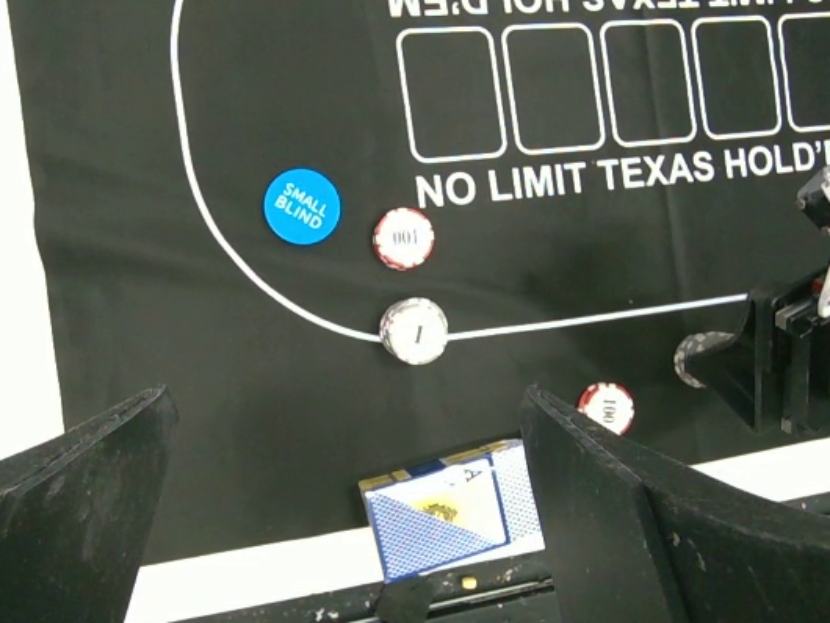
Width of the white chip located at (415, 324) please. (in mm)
44mm
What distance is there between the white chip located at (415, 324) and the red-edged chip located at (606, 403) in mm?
160mm
